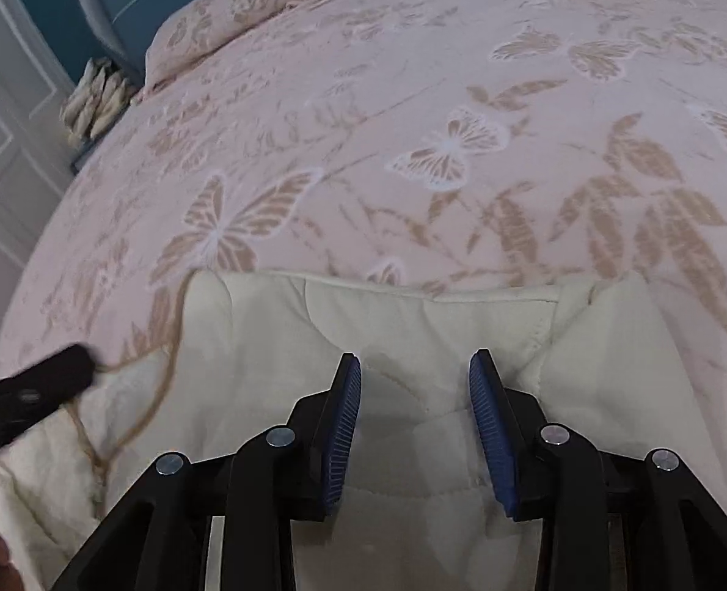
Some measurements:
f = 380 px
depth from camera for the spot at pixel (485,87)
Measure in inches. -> around 8.9 inches
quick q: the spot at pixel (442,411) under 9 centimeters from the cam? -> no
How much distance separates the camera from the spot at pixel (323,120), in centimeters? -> around 28.3 centimeters
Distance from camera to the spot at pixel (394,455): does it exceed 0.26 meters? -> no
